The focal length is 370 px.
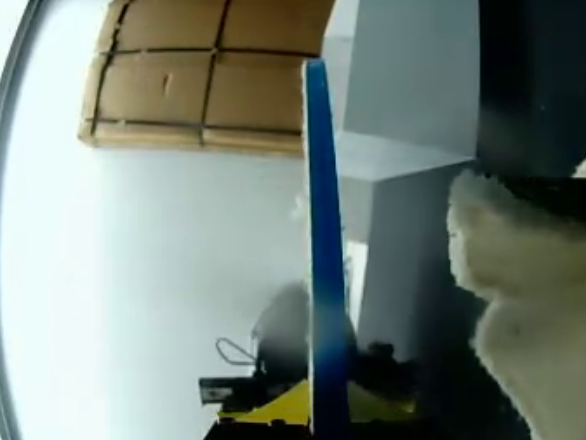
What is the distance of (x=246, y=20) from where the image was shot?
1.422m

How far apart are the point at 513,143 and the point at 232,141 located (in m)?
1.258

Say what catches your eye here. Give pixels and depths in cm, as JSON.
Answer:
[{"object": "insole", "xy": [322, 364], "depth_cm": 8.1}]

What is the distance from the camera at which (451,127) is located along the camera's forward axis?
33.5 centimetres

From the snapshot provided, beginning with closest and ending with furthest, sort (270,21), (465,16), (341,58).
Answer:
(465,16) → (341,58) → (270,21)

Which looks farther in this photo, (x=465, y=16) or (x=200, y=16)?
(x=200, y=16)

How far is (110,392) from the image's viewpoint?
1.473 metres

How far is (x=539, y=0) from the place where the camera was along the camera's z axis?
0.223m

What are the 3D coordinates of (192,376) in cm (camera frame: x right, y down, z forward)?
(-46.6, 68.6, 150.5)

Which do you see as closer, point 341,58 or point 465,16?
point 465,16

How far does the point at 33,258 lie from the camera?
58.26 inches

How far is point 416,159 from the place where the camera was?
0.412 m

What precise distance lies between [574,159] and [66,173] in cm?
181.4

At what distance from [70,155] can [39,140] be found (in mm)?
239

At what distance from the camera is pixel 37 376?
1.457 m

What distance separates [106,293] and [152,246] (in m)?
0.315

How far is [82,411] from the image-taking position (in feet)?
4.787

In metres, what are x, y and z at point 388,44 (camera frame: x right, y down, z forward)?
(0.090, -0.176, 0.328)
